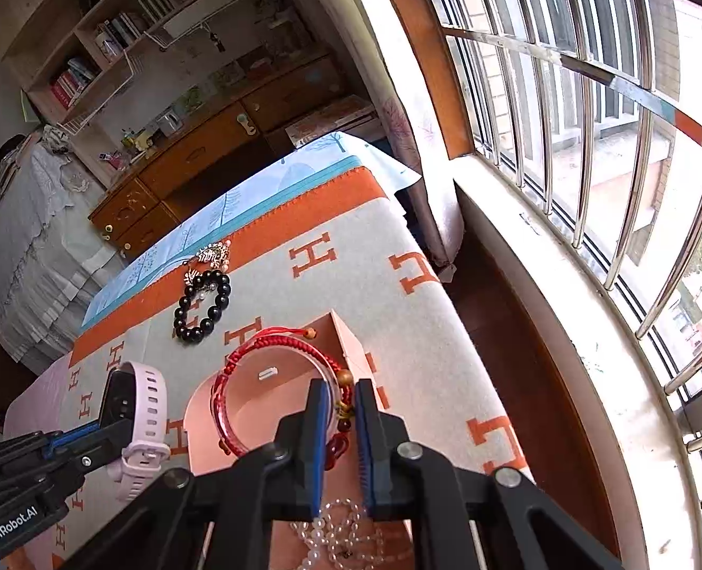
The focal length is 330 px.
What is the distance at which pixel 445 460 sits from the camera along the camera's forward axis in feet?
0.233

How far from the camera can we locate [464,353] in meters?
0.195

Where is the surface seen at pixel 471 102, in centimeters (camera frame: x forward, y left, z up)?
(74.8, -33.6, 50.8)

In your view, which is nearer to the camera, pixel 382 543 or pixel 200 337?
pixel 382 543

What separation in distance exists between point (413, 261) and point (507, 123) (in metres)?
0.671

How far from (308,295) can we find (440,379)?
14.1 cm

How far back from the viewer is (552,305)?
0.530 m

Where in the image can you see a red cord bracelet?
[254, 357]

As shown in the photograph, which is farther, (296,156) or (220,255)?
(296,156)

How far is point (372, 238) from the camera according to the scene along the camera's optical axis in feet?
0.961

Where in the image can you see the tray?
[204,415]

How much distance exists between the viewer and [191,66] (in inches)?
44.79

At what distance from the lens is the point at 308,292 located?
0.286 m

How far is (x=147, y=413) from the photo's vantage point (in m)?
0.135

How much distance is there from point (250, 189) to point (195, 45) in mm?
1267

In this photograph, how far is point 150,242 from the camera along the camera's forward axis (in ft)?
3.951

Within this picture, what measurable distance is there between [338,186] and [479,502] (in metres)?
0.357

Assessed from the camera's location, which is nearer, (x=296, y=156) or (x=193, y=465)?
(x=193, y=465)

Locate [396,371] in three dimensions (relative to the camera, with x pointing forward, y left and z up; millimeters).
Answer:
(207, -30, -57)
